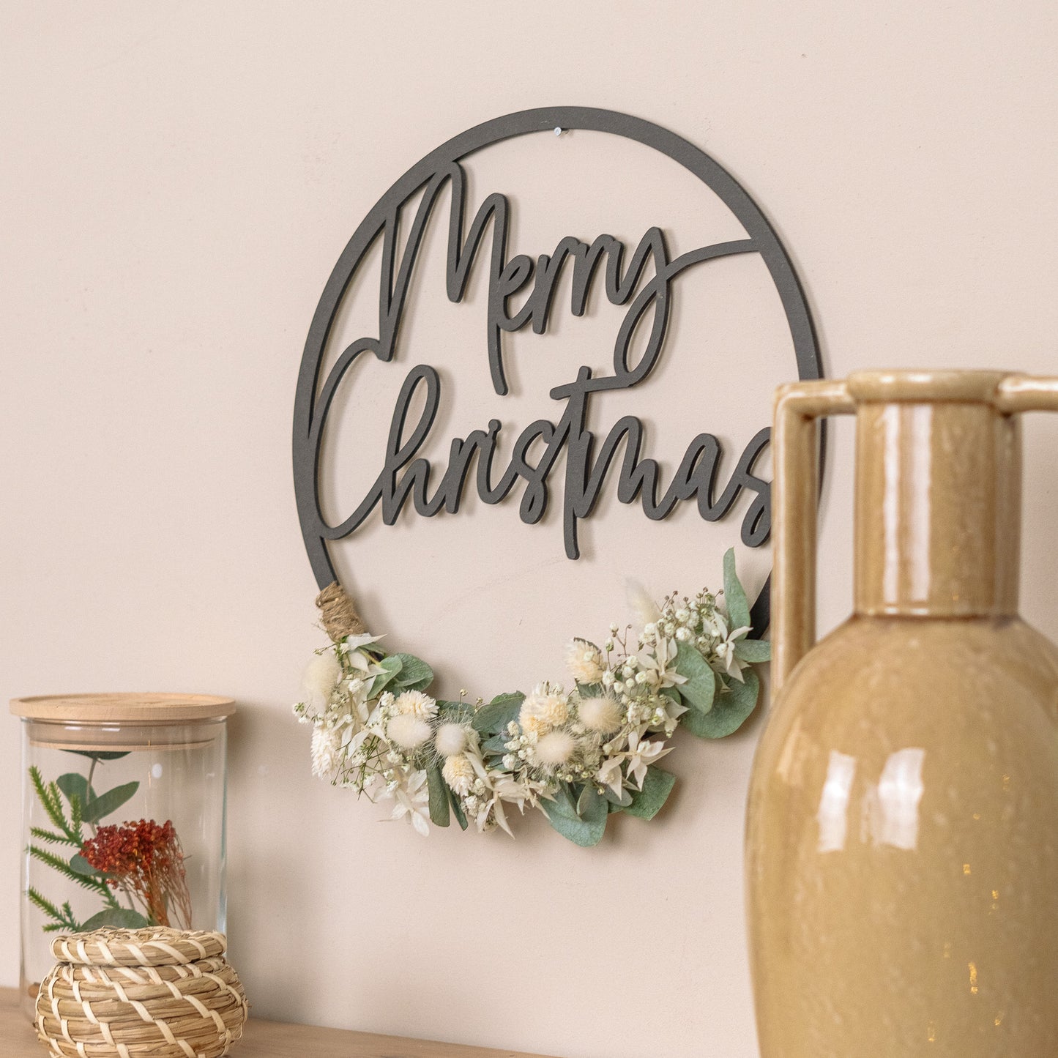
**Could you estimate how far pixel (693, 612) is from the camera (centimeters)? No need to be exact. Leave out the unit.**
72

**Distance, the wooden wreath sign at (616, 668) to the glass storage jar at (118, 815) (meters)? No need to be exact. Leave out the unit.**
0.24

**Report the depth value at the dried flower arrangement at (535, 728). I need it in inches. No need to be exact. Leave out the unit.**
28

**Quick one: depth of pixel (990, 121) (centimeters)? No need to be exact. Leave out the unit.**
69

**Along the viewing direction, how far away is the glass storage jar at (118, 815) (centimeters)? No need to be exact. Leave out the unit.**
80

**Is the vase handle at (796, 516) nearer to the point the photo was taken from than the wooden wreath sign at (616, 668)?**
yes

